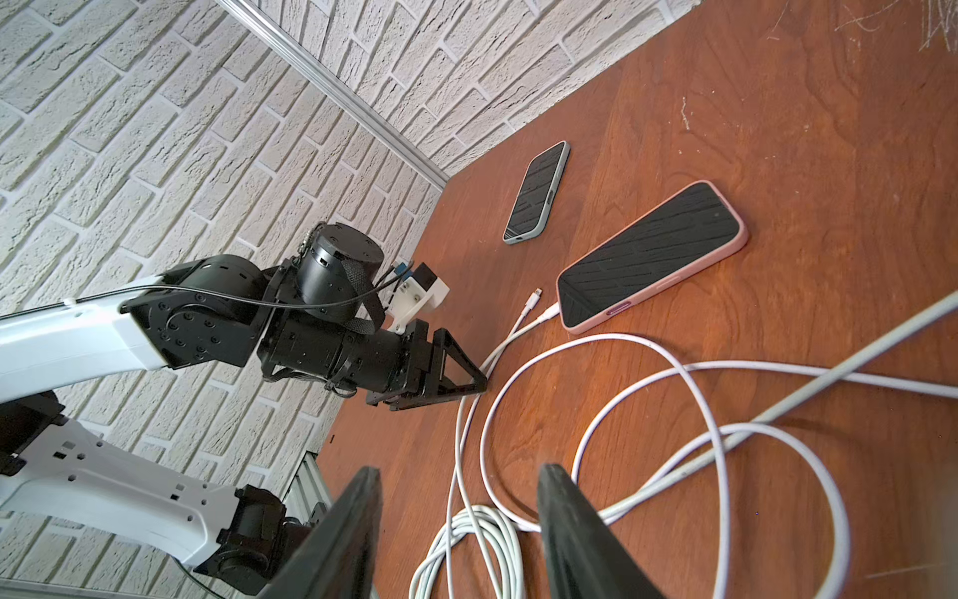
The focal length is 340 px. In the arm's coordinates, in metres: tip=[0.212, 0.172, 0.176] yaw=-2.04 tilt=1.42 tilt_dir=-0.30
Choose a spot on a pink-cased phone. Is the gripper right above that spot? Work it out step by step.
Pink-cased phone: at (653, 253)
Where the gripper would land: (722, 593)
Gap right in the image ≈ 0.064 m (measured parallel to the ground, though from here the point appears left of the landing spot)
Gap up in the image ≈ 0.198 m
Image right, in the arm's axes = (cos(yaw), sin(yaw)) = (cos(-2.04), sin(-2.04)) = (-0.452, -0.892)
Image up, in the arm's axes = (-sin(yaw), cos(yaw)) = (0.892, -0.452)
Move = gap right × image right + gap up × image up = 0.064 × (-0.452, -0.892) + 0.198 × (0.892, -0.452) = (0.148, -0.147) m
New position = tip + move = (0.212, 0.172) + (0.148, -0.147) = (0.360, 0.025) m
Distance to move = √(0.148² + (-0.147)²) = 0.209 m
Lined up (within 0.02 m)? 0.209 ≥ 0.02, so no
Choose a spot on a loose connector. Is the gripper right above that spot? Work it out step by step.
Loose connector: at (534, 298)
Where the gripper would land: (722, 593)
Gap right in the image ≈ -0.058 m
Gap up in the image ≈ 0.251 m
Image right, in the arm's axes = (cos(yaw), sin(yaw)) = (cos(-2.04), sin(-2.04)) = (-0.452, -0.892)
Image up, in the arm's axes = (-sin(yaw), cos(yaw)) = (0.892, -0.452)
Move = gap right × image right + gap up × image up = -0.058 × (-0.452, -0.892) + 0.251 × (0.892, -0.452) = (0.250, -0.062) m
New position = tip + move = (0.212, 0.172) + (0.250, -0.062) = (0.462, 0.110) m
Distance to move = √(0.250² + (-0.062)²) = 0.258 m
Lined up (within 0.02 m)? 0.258 ≥ 0.02, so no
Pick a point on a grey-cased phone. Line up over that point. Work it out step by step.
Grey-cased phone: at (537, 194)
Where the gripper would land: (722, 593)
Gap right in the image ≈ -0.009 m
Gap up in the image ≈ 0.417 m
Image right, in the arm's axes = (cos(yaw), sin(yaw)) = (cos(-2.04), sin(-2.04)) = (-0.452, -0.892)
Image up, in the arm's axes = (-sin(yaw), cos(yaw)) = (0.892, -0.452)
Move = gap right × image right + gap up × image up = -0.009 × (-0.452, -0.892) + 0.417 × (0.892, -0.452) = (0.376, -0.180) m
New position = tip + move = (0.212, 0.172) + (0.376, -0.180) = (0.588, -0.008) m
Distance to move = √(0.376² + (-0.180)²) = 0.417 m
Lined up before moving (within 0.02 m)? 0.417 ≥ 0.02, so no
